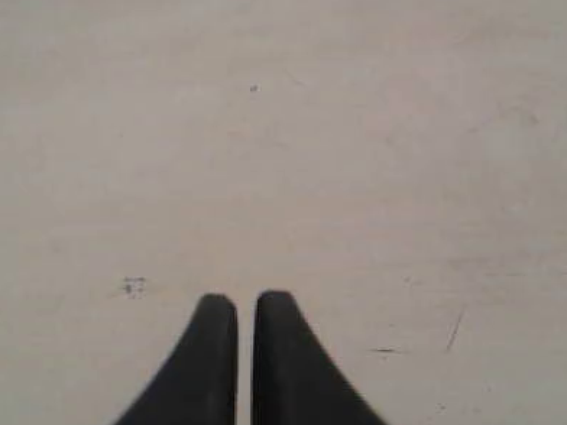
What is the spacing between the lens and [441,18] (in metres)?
0.36

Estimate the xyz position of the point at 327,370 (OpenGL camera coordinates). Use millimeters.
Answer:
(5, -20, -93)

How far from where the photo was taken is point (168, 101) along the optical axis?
379mm

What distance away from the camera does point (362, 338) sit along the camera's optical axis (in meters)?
0.26

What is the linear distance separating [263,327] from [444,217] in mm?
191

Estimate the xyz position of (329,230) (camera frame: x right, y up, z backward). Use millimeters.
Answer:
(19, -7, -294)

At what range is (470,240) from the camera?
273mm

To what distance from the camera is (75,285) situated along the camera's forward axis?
316mm

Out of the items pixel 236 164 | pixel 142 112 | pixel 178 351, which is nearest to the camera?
pixel 178 351

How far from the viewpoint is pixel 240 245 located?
0.994ft

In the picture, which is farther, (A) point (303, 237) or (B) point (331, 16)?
(B) point (331, 16)

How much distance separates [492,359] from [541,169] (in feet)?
0.27

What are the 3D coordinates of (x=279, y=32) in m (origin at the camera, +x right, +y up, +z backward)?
(-0.002, 0.100, -0.388)

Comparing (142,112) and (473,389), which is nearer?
(473,389)

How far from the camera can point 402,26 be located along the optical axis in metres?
0.36

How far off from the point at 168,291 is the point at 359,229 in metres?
0.08

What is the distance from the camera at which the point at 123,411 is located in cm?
27.2

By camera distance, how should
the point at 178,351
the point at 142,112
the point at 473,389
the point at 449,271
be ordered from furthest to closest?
the point at 142,112 → the point at 449,271 → the point at 473,389 → the point at 178,351

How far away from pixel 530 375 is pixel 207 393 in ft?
0.58

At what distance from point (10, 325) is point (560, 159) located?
239 millimetres

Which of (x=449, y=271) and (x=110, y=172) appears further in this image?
(x=110, y=172)

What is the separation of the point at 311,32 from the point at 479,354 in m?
0.20

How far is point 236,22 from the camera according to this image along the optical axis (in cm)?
40.6
